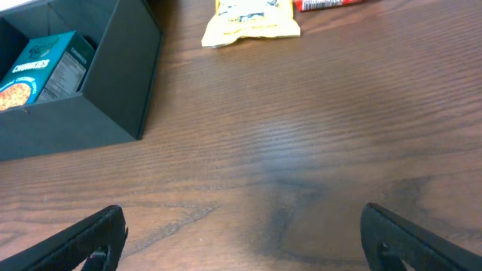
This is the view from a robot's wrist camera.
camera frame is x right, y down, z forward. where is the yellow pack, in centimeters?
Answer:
(0.9, -13.1, 27.6)
